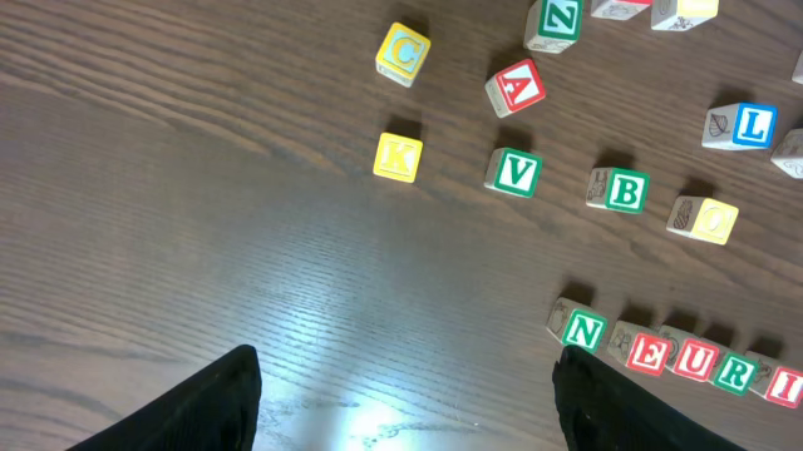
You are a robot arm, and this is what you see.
> Which way should the wrist shift in the image, right or left, to go from hovering above the small wooden cube near (704, 217) to hovering above the yellow cube near (399, 149)? Answer in JSON.
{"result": "left"}
> Would a robot be mistaken if it reported that the yellow cube near (399, 149) appears right of the small wooden cube near (704, 217) in the camera image? Answer in JSON.
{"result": "yes"}
